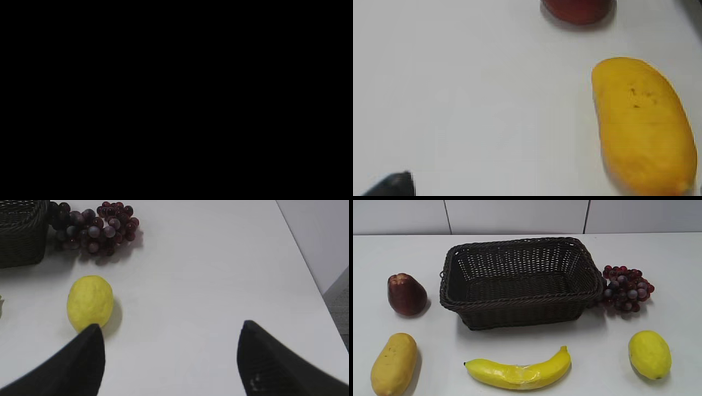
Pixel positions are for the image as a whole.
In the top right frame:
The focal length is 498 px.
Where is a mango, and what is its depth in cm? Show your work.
Pixel: (643, 127)
Edge pixels: (600, 135), (689, 122)
Span in the image = sqrt((689 - 600)^2 + (135 - 122)^2) = 90 px
True span ≈ 6.3 cm
Depth = focal length * true span / span in the image = 498 * 6.3 / 90 = 34.9 cm
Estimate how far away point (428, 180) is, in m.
0.38
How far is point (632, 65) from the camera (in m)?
0.39
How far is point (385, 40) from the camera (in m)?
0.47
